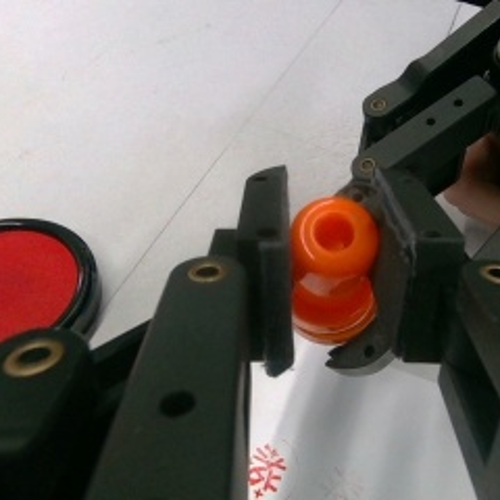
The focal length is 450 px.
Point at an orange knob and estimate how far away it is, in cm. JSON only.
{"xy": [332, 226], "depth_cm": 10.4}
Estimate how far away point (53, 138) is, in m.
0.238
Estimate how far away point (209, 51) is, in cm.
30.5
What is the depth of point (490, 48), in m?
0.145
